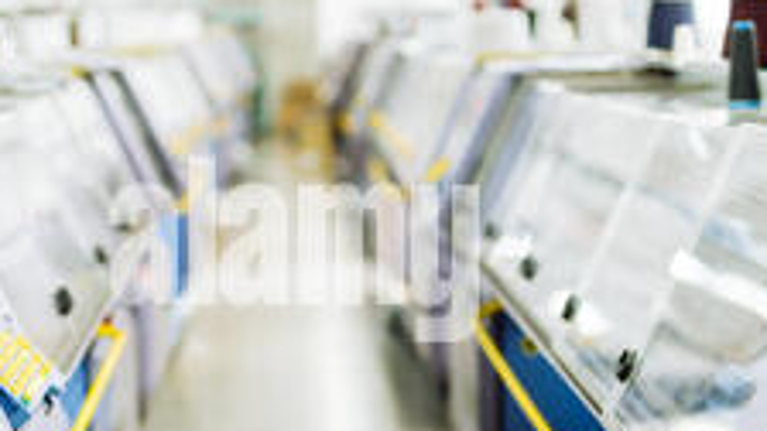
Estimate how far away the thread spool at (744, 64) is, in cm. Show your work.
Endpoints: (744, 19), (744, 109)
Actual size: about 19.9 cm
Apparent size = 109 - 19 = 90 px
Focal length: about 1440 px
Distance from the camera = focal length * actual size / apparent size = 1440 * 19.9 / 90 = 318.4 cm
